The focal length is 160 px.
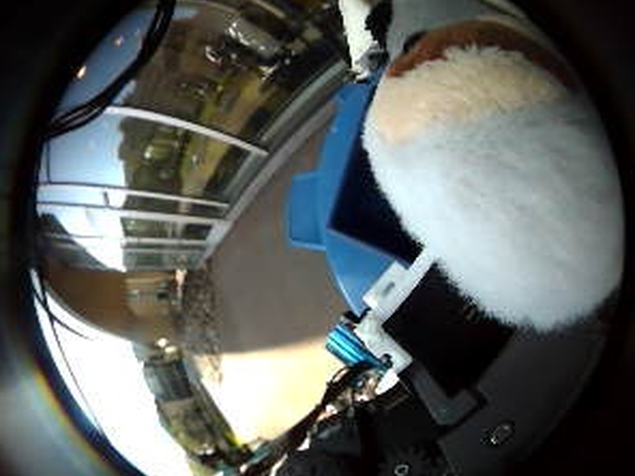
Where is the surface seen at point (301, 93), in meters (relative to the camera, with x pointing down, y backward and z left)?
(-1.411, -1.246, 0.174)

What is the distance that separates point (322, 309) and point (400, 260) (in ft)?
4.341

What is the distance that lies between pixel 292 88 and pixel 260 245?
1.839 meters

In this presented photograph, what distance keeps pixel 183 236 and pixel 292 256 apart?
2.588 m

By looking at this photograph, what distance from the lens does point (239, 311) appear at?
8.303 feet

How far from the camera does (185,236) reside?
106.62 inches

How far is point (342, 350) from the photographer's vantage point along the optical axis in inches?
19.54

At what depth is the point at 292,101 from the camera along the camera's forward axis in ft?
4.275

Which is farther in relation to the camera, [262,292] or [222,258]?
[222,258]

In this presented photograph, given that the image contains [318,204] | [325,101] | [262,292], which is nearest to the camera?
[318,204]

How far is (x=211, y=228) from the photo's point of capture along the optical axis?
107.97 inches

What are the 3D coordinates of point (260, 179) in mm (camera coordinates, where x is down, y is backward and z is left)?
(-747, -1950, 728)

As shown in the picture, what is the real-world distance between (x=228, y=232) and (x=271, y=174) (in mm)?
1551

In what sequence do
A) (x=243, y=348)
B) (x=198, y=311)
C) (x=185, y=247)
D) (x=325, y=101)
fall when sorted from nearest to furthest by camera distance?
1. (x=325, y=101)
2. (x=243, y=348)
3. (x=185, y=247)
4. (x=198, y=311)

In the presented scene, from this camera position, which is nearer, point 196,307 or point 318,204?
point 318,204

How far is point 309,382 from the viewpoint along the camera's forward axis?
150.7cm

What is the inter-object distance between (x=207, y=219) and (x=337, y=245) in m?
2.687

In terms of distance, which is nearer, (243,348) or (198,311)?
(243,348)

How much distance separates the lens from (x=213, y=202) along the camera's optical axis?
2.099m

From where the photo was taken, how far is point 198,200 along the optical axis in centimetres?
193.8

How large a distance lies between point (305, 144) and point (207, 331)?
5.333 m

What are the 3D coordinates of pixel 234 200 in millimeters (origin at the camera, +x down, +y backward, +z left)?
(-528, -2153, 1179)

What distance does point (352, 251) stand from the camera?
440mm
